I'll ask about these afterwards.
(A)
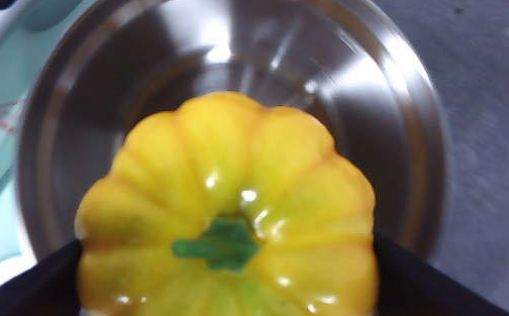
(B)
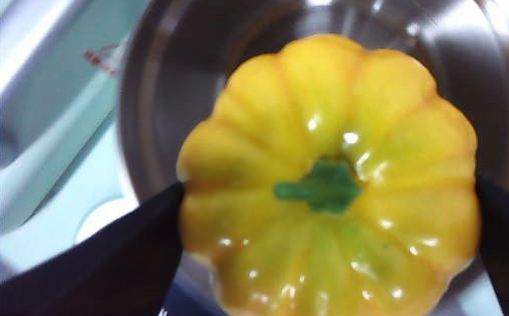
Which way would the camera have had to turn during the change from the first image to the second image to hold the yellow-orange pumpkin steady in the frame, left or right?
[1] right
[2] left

1

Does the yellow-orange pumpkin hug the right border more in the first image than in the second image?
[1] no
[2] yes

1

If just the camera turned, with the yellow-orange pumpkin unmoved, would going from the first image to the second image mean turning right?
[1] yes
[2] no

2

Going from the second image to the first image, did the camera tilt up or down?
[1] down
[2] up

2

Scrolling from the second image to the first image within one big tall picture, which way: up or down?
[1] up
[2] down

1

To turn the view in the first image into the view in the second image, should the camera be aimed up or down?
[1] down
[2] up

1

